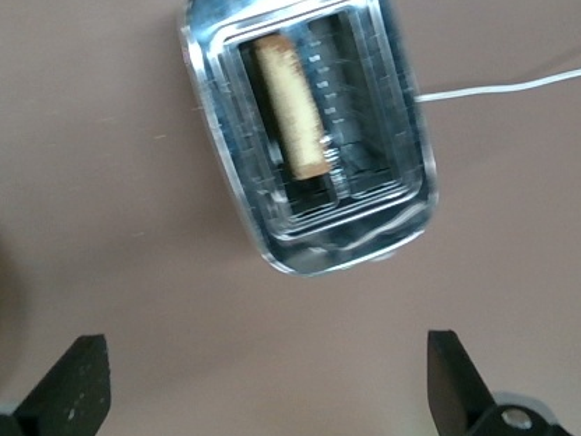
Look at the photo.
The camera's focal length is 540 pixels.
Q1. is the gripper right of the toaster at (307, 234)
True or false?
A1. False

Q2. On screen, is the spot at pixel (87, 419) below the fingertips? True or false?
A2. True

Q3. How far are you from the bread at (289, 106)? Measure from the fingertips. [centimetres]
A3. Around 23.4 cm

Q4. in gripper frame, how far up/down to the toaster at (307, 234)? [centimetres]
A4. Down by 3.9 cm

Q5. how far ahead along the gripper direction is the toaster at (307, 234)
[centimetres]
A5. Around 25.3 cm

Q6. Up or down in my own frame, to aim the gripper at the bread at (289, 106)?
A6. Up

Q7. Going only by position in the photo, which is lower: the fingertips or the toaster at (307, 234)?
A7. The fingertips

